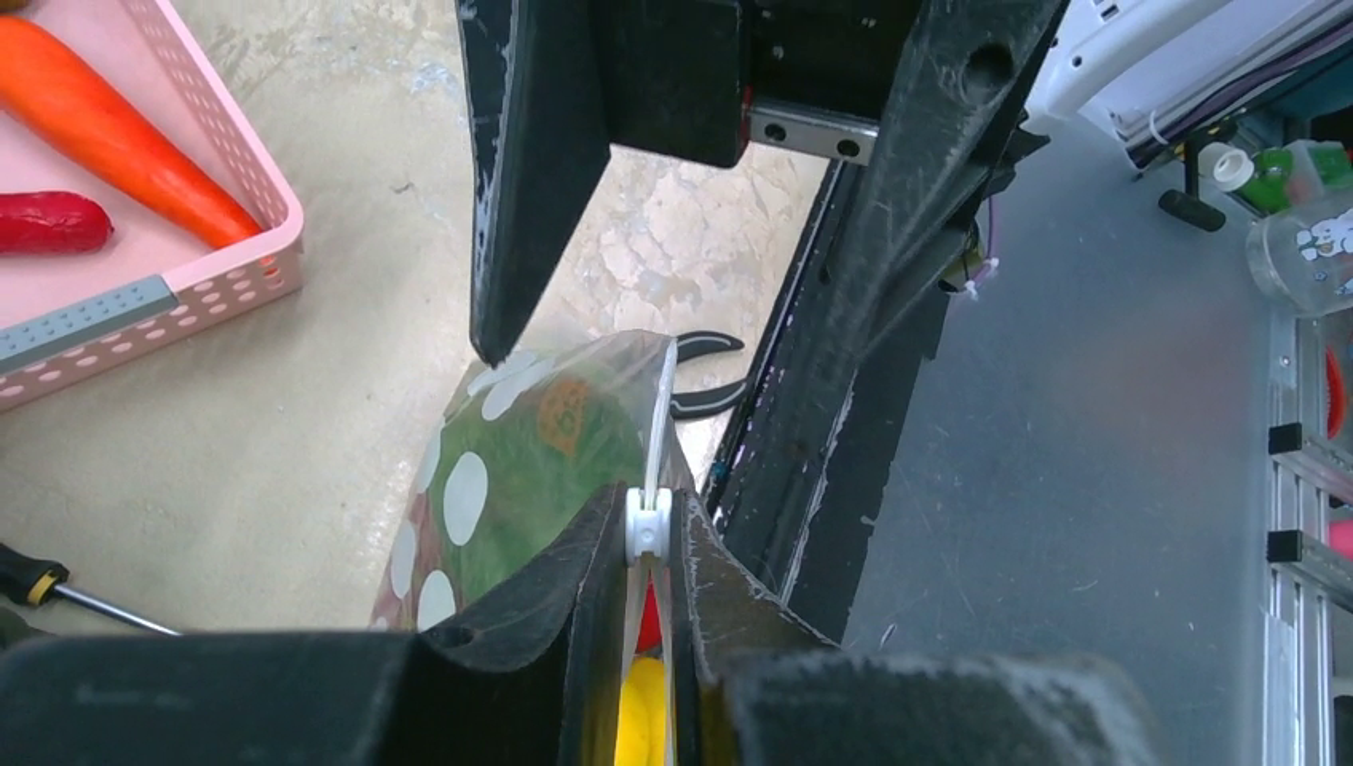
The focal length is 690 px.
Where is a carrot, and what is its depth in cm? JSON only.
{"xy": [112, 120], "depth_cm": 34.8}
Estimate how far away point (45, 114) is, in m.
0.338
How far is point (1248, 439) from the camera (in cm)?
65.4
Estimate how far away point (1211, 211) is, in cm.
70.4
